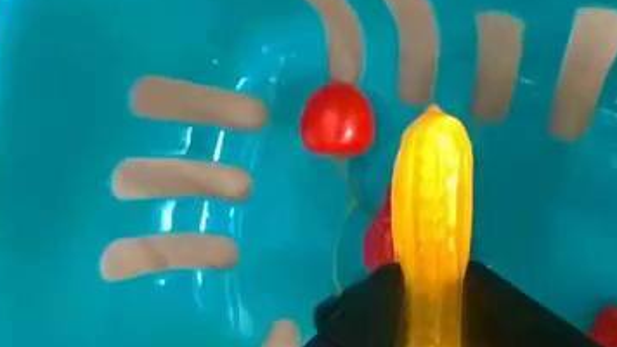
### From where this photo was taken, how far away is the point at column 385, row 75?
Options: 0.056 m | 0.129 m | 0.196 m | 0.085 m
0.196 m

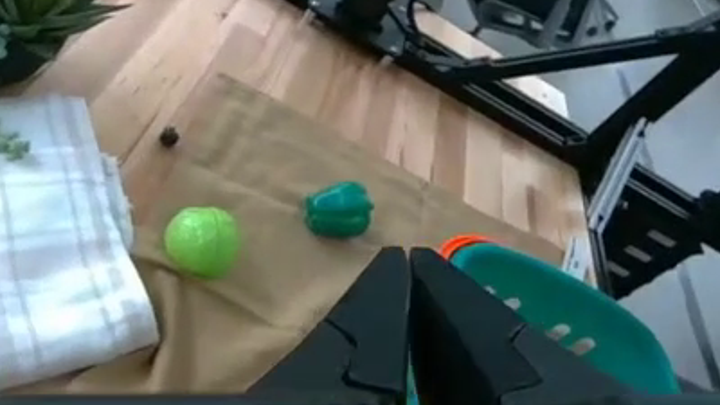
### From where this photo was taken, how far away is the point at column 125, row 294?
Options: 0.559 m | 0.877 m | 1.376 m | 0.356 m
0.356 m

